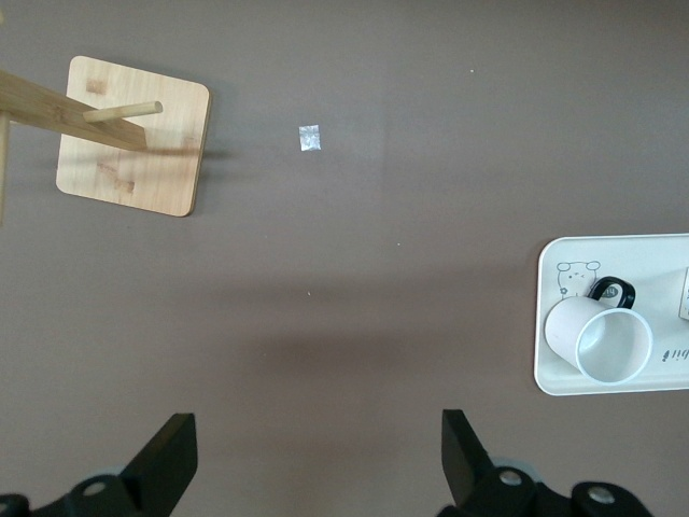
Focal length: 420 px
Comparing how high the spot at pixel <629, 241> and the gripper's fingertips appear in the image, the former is higher.
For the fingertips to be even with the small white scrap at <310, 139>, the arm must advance 36.4 centimetres.
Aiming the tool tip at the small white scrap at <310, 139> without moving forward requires 3.6 centimetres to the left and 18.3 centimetres up.
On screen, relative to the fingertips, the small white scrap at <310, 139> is higher.
